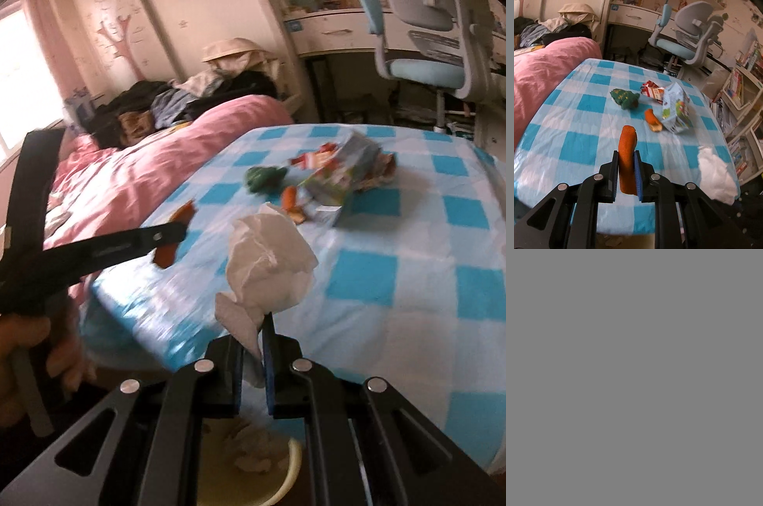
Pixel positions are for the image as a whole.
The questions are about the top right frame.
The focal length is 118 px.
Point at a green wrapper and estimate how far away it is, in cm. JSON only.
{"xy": [625, 97], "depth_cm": 24.2}
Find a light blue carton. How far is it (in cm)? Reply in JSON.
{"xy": [676, 108], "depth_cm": 21.4}
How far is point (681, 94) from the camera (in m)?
0.232
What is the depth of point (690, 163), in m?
0.190
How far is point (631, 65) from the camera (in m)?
0.418
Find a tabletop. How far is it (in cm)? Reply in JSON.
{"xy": [579, 138], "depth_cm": 18.1}
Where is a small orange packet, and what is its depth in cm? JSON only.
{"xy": [652, 119], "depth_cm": 23.0}
